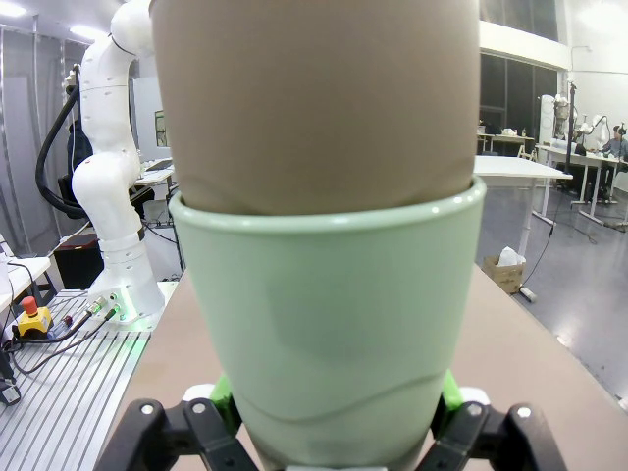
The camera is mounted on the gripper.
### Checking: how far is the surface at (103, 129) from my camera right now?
In camera coordinates, the surface at (103, 129) has a depth of 0.614 m.

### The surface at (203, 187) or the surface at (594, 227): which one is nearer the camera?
In the comparison between the surface at (203, 187) and the surface at (594, 227), the closer to the camera is the surface at (203, 187).

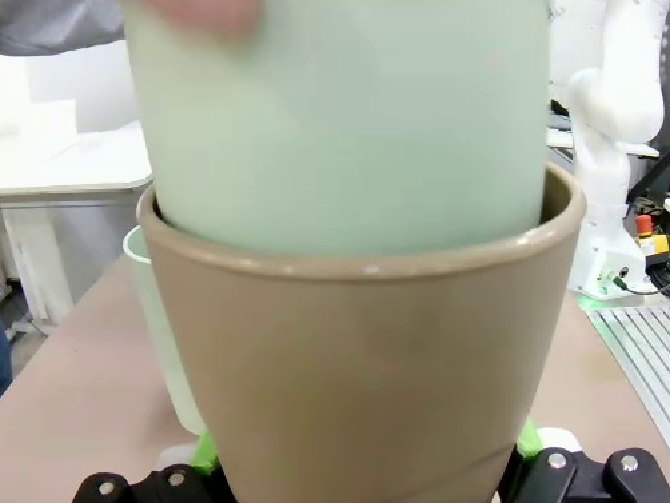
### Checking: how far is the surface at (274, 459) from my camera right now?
In camera coordinates, the surface at (274, 459) has a depth of 0.081 m.

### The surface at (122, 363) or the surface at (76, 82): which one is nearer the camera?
In the comparison between the surface at (122, 363) and the surface at (76, 82), the closer to the camera is the surface at (122, 363).

